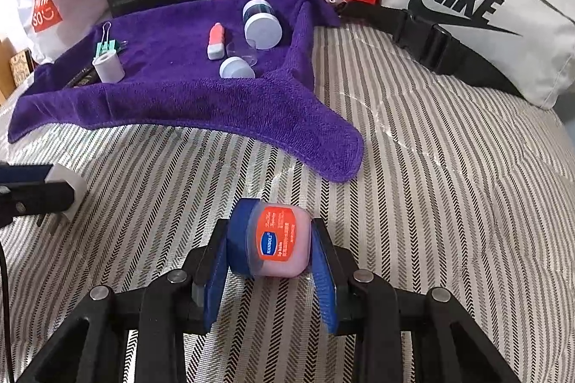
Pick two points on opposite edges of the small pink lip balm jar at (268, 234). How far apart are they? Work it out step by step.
True size ≈ 3.2 cm
Edge pixels: (267, 276), (270, 203)
Apparent size = sqrt((270 - 267)^2 + (276 - 203)^2) = 73 px
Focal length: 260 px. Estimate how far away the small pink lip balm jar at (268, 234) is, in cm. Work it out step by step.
Depth = focal length * true size / apparent size = 260 * 3.2 / 73 = 11.4 cm
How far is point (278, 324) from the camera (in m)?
0.097
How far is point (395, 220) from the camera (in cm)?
12.4
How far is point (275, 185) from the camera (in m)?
0.145
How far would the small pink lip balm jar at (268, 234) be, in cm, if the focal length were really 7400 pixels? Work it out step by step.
Depth = focal length * true size / apparent size = 7400 * 3.2 / 73 = 324.4 cm
